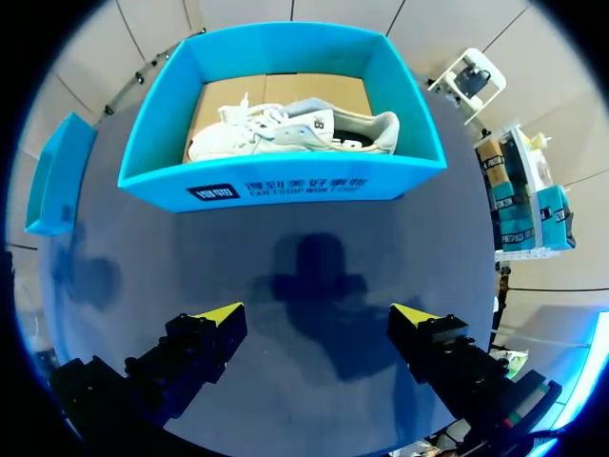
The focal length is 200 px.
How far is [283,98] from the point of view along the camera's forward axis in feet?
1.021

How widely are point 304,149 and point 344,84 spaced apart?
267 mm

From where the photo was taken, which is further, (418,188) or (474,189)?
(474,189)

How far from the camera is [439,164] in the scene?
18.5 centimetres

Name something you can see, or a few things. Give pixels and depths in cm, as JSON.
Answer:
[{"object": "white shoe", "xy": [296, 133], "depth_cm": 19.0}]

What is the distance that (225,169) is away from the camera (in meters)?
0.160

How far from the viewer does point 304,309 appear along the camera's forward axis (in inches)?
11.11

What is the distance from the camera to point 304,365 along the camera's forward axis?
10.65 inches

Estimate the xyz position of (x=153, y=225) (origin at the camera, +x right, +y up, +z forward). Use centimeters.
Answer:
(-28.3, 1.5, 26.0)

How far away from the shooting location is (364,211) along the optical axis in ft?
1.026

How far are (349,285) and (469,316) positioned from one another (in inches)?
12.22

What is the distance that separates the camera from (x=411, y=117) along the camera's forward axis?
0.223 m

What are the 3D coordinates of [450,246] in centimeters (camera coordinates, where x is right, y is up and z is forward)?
(26.0, -2.4, 33.3)

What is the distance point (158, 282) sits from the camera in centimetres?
25.1

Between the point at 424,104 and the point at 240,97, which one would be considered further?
the point at 240,97

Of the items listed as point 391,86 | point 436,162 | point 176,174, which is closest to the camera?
point 176,174

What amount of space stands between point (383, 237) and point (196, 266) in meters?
0.300

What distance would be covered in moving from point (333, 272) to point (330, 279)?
11 millimetres
